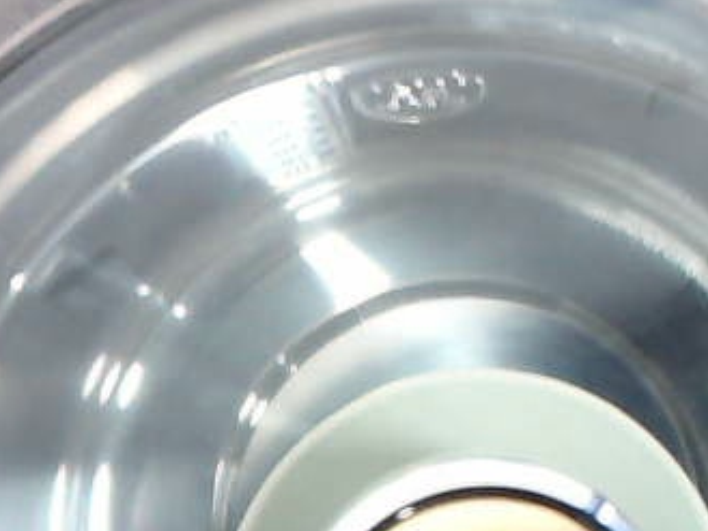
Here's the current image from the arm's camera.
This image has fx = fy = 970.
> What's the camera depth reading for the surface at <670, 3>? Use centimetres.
16.9
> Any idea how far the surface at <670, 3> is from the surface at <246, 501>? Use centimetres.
16.4
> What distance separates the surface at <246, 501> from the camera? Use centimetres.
26.0
